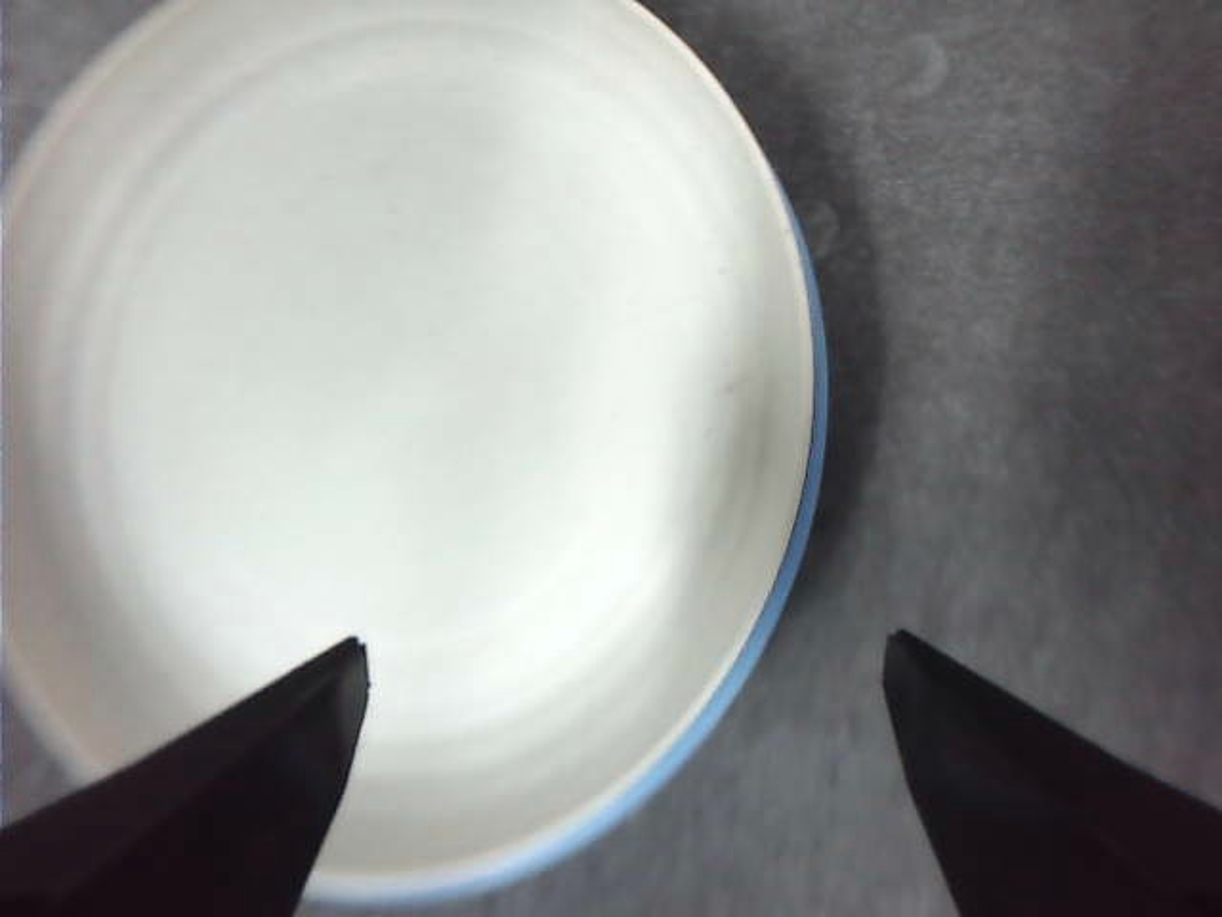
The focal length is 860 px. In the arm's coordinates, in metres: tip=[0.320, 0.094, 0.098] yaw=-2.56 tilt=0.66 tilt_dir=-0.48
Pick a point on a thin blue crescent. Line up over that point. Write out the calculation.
Thin blue crescent: pixel (814, 383)
Where the gripper would land: (719, 652)
Error right in the image ≈ 0.021 m
Error up in the image ≈ 0.052 m
Image right, in the arm's axes = (cos(yaw), sin(yaw)) = (cos(-2.56), sin(-2.56)) = (-0.836, -0.549)
Image up, in the arm's axes = (-sin(yaw), cos(yaw)) = (0.549, -0.836)
Move = error right × image right + error up × image up = 0.021 × (-0.836, -0.549) + 0.052 × (0.549, -0.836) = (0.011, -0.055) m
Target = tip + move = (0.320, 0.094) + (0.011, -0.055) = (0.331, 0.039) m
Distance to move = √(0.011² + (-0.055)²) = 0.056 m
Lined up before moving (within 0.02 m)? 0.056 ≥ 0.02, so no
